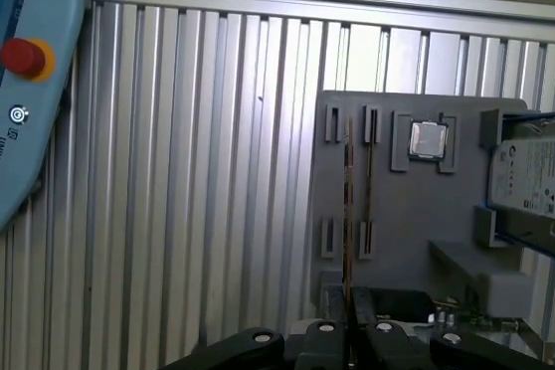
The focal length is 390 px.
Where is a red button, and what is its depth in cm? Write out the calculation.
Location: (23, 59)
Edge pixels: (15, 72), (30, 41)
Apparent size = √((30 − 15)² + (72 − 41)²) = 34 px
Real size ≈ 2.9 cm
Depth = focal length × real size ÷ apparent size = 390 × 2.9 ÷ 34 = 33.3 cm
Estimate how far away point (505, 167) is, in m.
0.35
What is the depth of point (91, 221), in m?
0.40
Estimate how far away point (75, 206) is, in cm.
39.0
